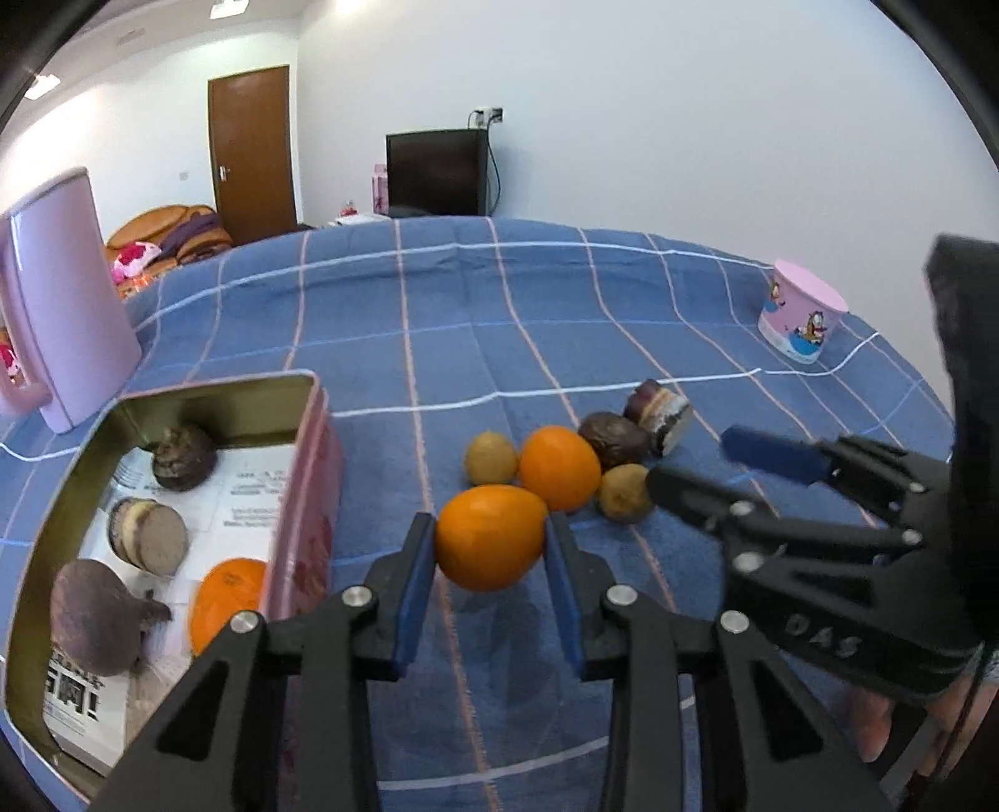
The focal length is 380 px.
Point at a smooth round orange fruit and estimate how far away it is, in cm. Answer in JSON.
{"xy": [491, 531], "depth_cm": 10.7}
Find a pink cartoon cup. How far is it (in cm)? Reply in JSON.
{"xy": [803, 308], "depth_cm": 27.7}
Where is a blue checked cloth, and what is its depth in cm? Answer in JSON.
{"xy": [445, 331], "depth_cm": 28.1}
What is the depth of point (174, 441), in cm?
15.1
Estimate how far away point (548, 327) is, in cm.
29.6
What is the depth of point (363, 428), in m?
0.201
